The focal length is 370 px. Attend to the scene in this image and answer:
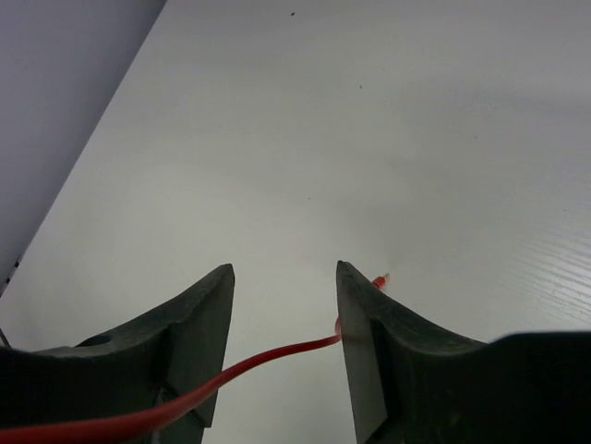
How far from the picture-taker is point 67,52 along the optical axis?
1.871 ft

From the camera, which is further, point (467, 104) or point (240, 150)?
point (240, 150)

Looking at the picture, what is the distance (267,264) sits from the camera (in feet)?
1.05

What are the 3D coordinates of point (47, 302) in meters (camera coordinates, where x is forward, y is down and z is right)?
(0.485, 0.104, -0.336)

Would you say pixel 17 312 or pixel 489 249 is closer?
pixel 489 249

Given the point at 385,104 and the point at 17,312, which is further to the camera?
the point at 17,312

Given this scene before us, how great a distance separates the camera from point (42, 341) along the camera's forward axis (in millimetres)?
460

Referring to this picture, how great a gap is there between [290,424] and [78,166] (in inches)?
20.02

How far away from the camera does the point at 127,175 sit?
482 millimetres

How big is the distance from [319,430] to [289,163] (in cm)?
22.2

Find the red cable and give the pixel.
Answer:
(278, 353)

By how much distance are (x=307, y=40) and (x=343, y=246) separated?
0.24 m

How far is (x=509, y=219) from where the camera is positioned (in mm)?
233

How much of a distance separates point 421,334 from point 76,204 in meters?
0.57

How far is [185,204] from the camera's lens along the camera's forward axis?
1.319 ft

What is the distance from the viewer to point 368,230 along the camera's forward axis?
0.28 meters

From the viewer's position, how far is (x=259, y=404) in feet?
0.92

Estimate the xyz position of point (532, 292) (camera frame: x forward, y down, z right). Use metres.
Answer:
(0.214, 0.040, 0.139)
